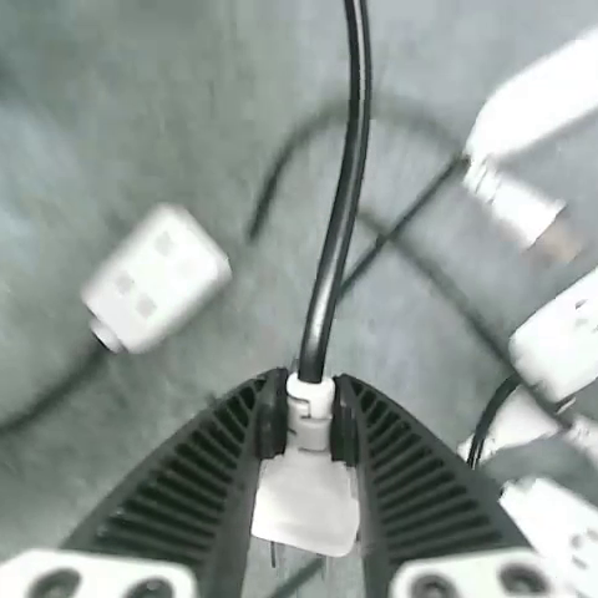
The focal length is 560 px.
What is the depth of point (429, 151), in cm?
24.2
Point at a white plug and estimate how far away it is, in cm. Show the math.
Location: (168, 267)
Opposite edges: (95, 332), (205, 232)
Size in the image = √((205 − 95)² + (332 − 232)²) = 149 px
Actual size ≈ 5.9 cm
Distance from the camera = focal length × actual size / size in the image = 560 × 5.9 / 149 = 22.2 cm
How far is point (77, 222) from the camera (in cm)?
23.4
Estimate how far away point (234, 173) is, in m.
0.238
